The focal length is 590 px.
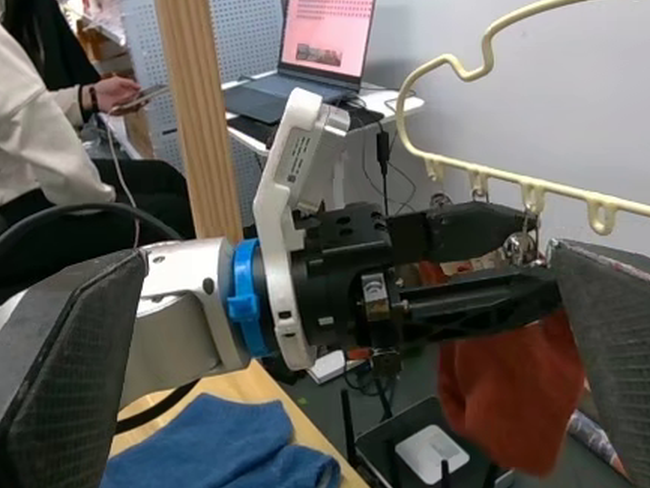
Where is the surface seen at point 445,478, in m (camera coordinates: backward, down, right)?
(-1.059, 0.405, 0.208)

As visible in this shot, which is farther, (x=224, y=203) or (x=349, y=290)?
(x=224, y=203)

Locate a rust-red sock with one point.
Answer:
(514, 389)

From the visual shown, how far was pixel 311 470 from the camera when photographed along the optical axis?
0.44 meters

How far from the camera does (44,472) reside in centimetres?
6.7

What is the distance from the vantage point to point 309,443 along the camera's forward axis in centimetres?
47.1

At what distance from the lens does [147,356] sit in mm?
246

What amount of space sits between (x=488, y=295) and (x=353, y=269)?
2.25 inches

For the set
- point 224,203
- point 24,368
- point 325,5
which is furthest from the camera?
point 325,5

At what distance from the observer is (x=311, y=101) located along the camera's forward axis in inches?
9.17

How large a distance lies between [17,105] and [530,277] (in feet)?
3.03

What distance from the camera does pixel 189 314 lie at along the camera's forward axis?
250 millimetres

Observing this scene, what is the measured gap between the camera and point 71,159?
1021mm

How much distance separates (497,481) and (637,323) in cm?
114.7

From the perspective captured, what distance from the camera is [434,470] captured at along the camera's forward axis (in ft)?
3.71

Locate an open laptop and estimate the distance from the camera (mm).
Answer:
(323, 45), 1431 mm

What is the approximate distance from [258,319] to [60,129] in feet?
2.90

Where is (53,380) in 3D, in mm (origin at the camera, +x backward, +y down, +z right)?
(-69, 16, -32)

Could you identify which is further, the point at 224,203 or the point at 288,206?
the point at 224,203
